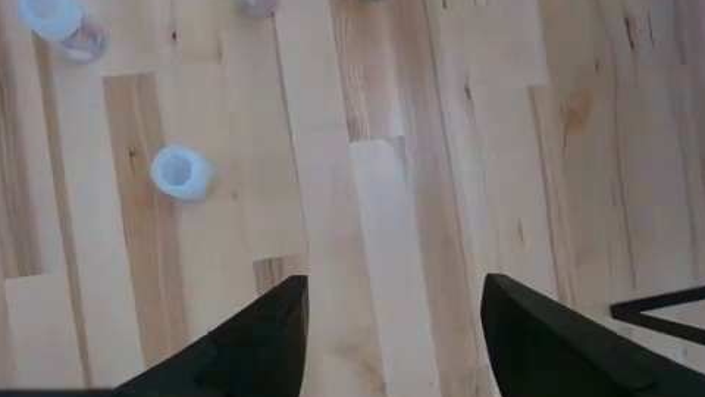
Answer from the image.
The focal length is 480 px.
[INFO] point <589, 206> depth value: 0.406 m.
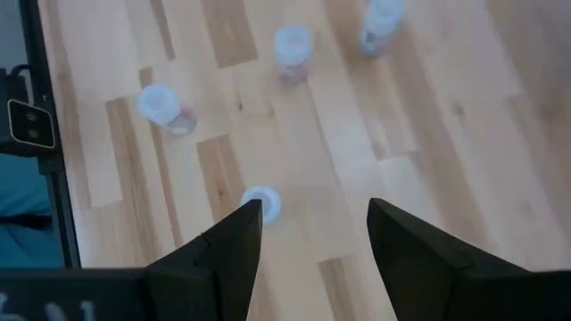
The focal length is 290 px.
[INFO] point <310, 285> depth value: 0.284 m.
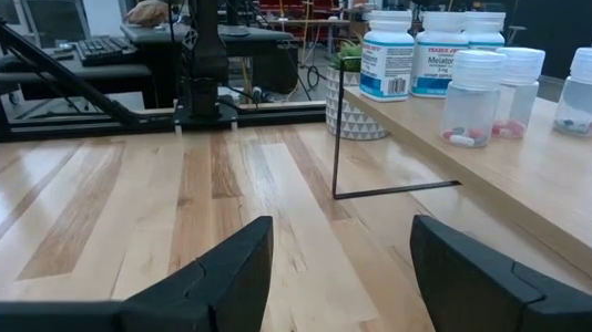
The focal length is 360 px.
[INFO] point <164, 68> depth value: 1.050 m.
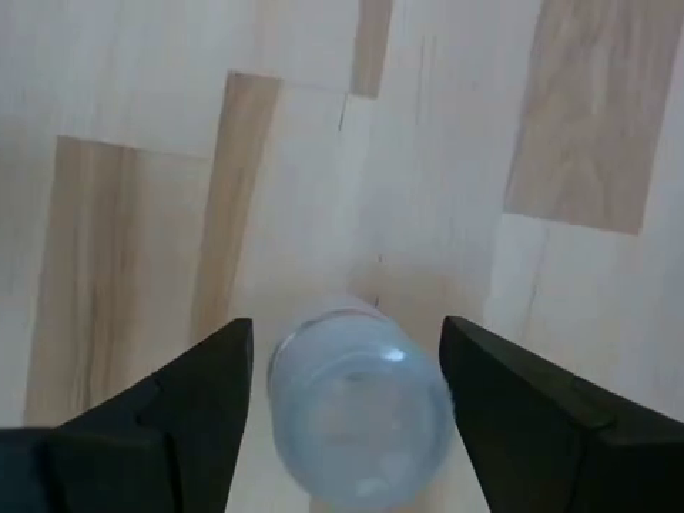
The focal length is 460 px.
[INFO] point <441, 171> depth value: 0.140 m.
